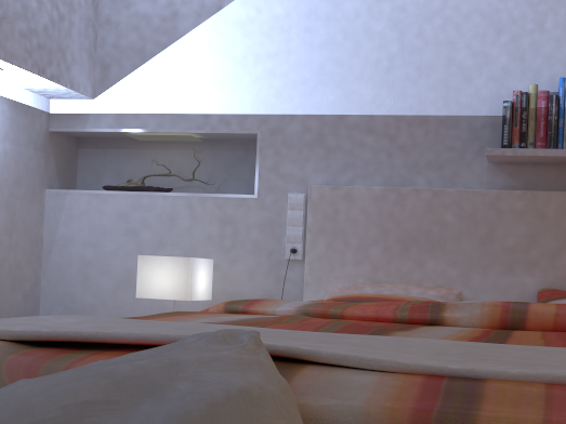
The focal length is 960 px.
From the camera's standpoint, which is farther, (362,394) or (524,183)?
(524,183)

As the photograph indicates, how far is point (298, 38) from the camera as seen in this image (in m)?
4.23

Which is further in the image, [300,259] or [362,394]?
[300,259]

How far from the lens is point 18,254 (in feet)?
14.0

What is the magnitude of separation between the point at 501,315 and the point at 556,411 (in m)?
1.76

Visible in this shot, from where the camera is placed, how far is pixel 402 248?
12.9ft

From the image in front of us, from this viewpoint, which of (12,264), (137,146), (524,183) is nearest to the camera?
(524,183)

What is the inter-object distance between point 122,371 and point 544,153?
2.95m

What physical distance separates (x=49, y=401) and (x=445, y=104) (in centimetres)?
326

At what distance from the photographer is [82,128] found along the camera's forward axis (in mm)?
4472

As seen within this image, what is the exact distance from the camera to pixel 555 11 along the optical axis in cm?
396

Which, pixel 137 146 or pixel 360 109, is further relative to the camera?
pixel 137 146

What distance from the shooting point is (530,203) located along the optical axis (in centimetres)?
382

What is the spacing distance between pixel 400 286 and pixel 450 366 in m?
2.71

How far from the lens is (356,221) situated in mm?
4000

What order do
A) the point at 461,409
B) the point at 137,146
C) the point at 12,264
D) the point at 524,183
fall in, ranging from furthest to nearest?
1. the point at 137,146
2. the point at 12,264
3. the point at 524,183
4. the point at 461,409

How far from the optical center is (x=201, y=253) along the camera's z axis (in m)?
4.27

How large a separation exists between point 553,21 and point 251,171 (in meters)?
1.51

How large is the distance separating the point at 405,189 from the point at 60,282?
5.46ft

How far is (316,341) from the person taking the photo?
1446mm

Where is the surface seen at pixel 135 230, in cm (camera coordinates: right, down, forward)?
(-67, 9, 437)

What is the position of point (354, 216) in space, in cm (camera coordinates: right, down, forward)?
(30, 2, 400)

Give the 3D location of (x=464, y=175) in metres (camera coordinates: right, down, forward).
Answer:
(0.76, -0.15, 4.00)
